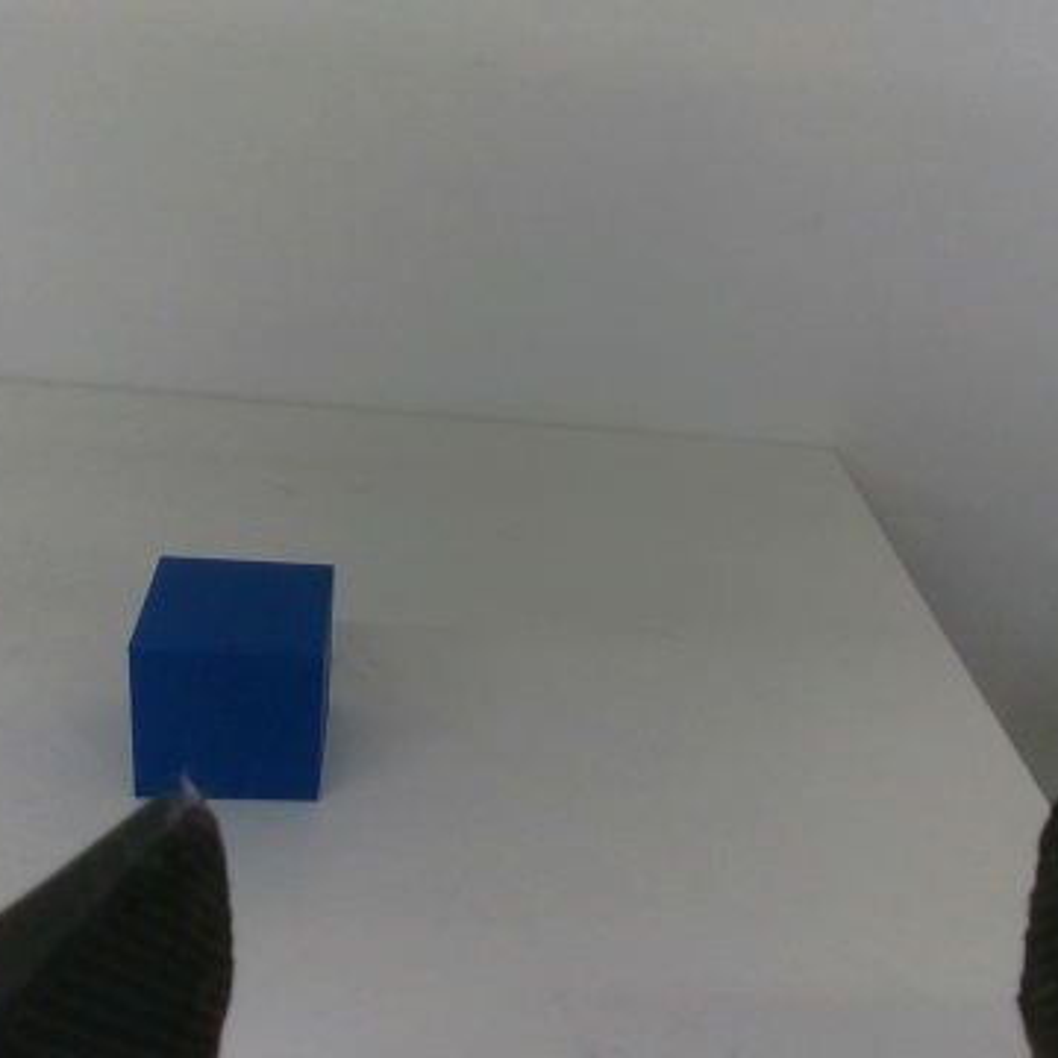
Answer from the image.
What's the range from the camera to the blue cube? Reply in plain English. The blue cube sits about 36.4 centimetres away.
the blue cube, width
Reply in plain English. About 5.3 centimetres, judging by the image.
